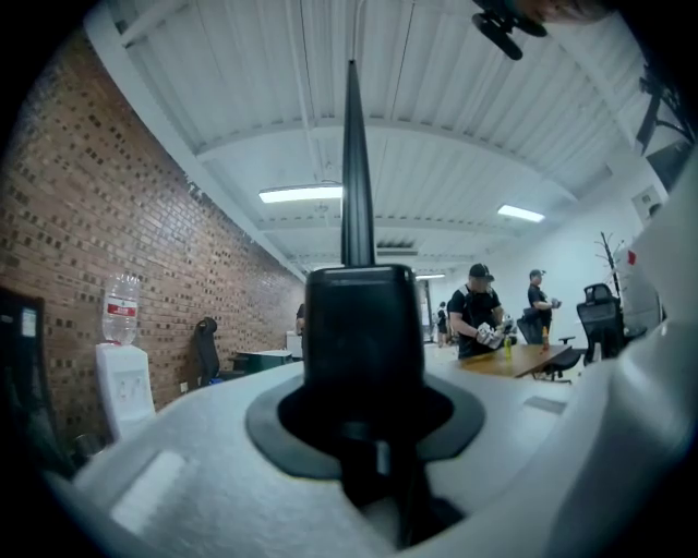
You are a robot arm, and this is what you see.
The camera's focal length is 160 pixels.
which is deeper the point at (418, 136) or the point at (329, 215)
the point at (329, 215)

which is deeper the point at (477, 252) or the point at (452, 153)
the point at (477, 252)

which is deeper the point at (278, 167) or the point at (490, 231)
the point at (490, 231)

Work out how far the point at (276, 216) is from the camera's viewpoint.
8.0 ft

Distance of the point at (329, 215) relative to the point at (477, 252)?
13.5 ft

